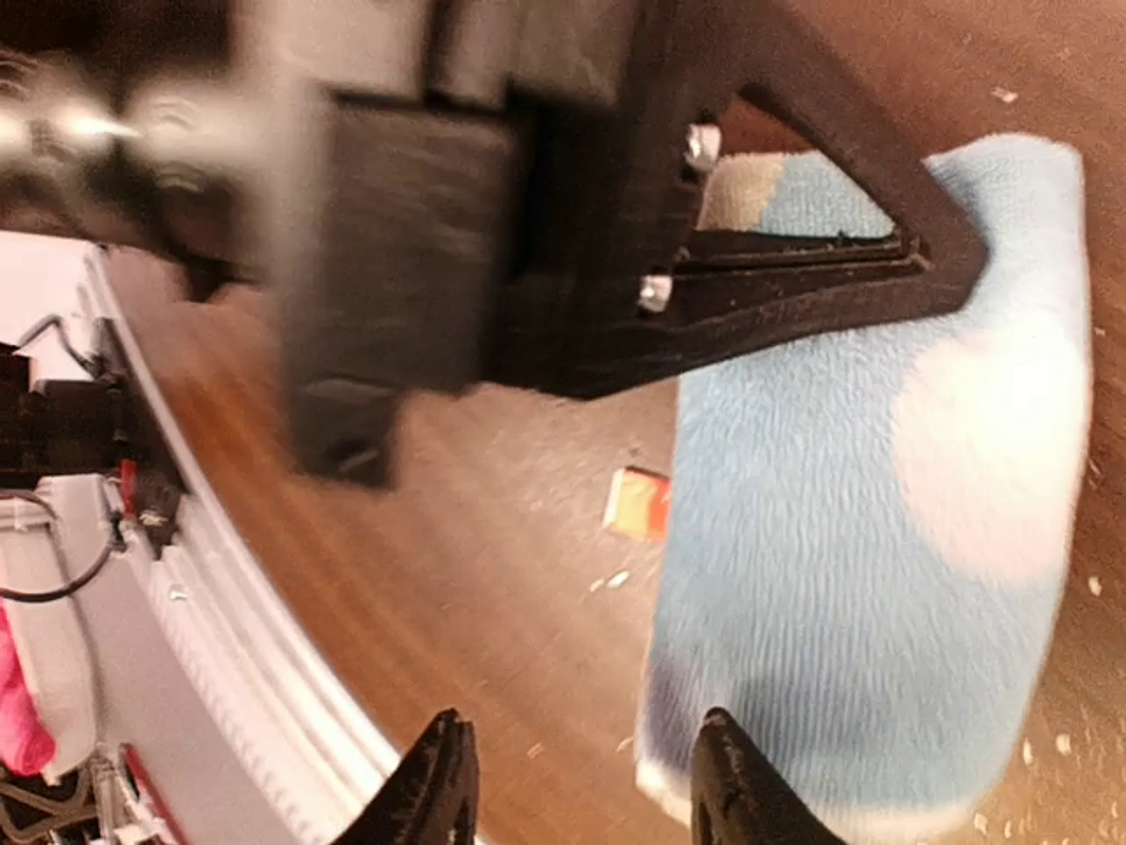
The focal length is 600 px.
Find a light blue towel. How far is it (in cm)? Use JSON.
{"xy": [877, 479], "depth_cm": 8.9}
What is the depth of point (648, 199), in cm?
6.8
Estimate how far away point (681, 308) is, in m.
0.086
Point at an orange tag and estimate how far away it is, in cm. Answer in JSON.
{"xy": [639, 493], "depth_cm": 15.3}
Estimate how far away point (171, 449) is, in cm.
29.1
